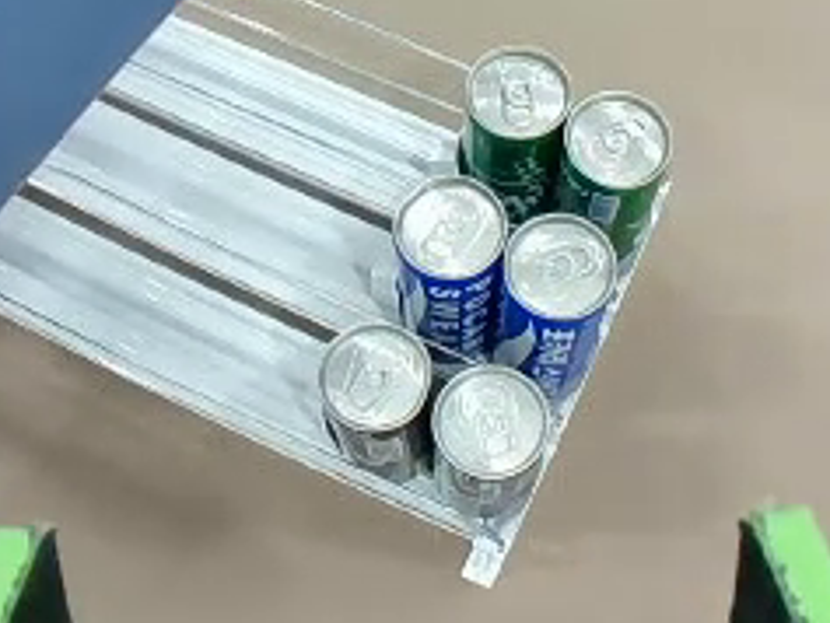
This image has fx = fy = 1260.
Quick check: is the blue can seen at (450, 229) less than 0.03 metres wide?
[A] No [B] Yes
Answer: [A]
The blue can seen at (450, 229) is the target. Which way does the dark can seen at (614, 138) have to move in the image to reach it, right or left?
[A] right [B] left
Answer: [B]
